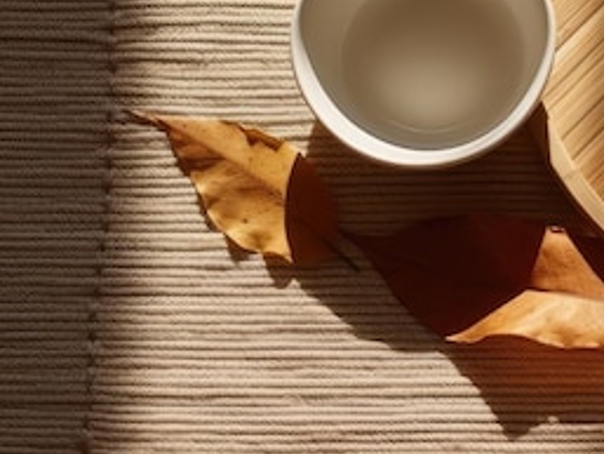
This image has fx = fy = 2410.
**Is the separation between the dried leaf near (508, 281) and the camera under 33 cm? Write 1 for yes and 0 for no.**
0

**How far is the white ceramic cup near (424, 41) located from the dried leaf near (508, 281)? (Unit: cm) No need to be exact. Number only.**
8

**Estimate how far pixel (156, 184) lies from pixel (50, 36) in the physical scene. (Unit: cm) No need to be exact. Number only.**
6

